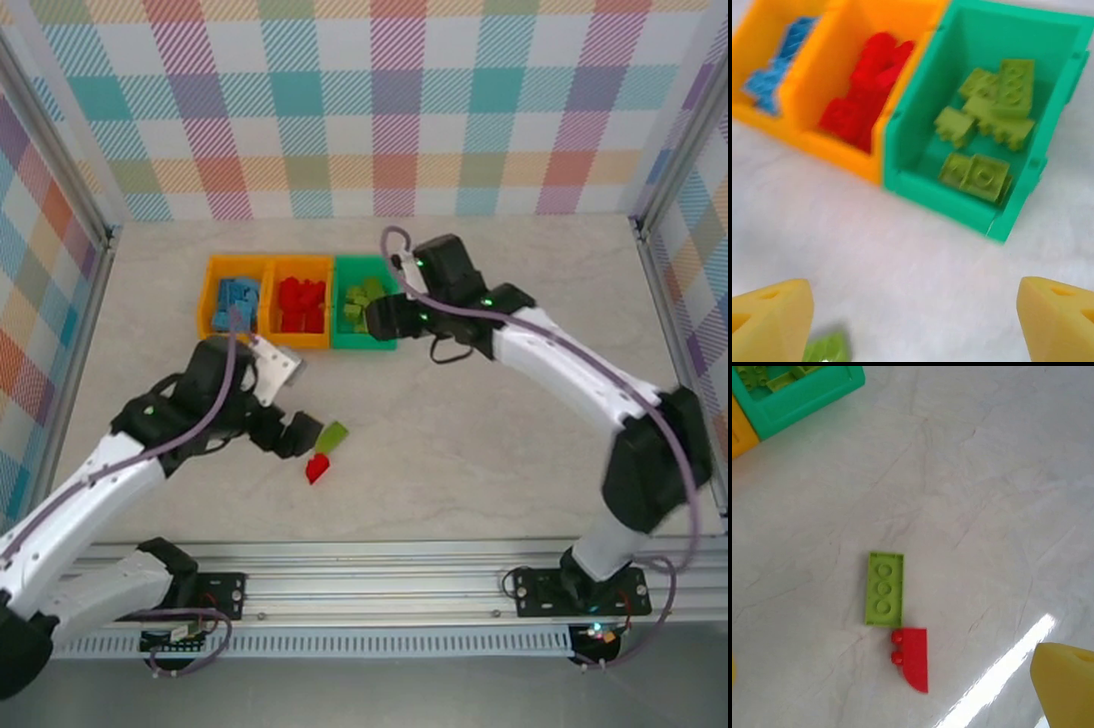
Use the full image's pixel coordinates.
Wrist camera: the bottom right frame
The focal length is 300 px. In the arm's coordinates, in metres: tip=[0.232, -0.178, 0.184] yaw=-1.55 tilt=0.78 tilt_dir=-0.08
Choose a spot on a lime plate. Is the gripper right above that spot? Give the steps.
Lime plate: at (885, 588)
Going straight down, the gripper lands at: (862, 651)
Gap right in the picture ≈ 0.019 m
Gap up in the picture ≈ 0.053 m
Picture right, in the arm's axes = (cos(yaw), sin(yaw)) = (cos(-1.55), sin(-1.55)) = (0.021, -1.000)
Picture up, in the arm's axes = (-sin(yaw), cos(yaw)) = (1.000, 0.021)
Move = gap right × picture right + gap up × picture up = 0.019 × (0.021, -1.000) + 0.053 × (1.000, 0.021) = (0.053, -0.018) m
Target = tip + move = (0.232, -0.178) + (0.053, -0.018) = (0.285, -0.196) m
Length of the move = √(0.053² + (-0.018)²) = 0.056 m
Lined up (within 0.02 m)? 0.056 ≥ 0.02, so no
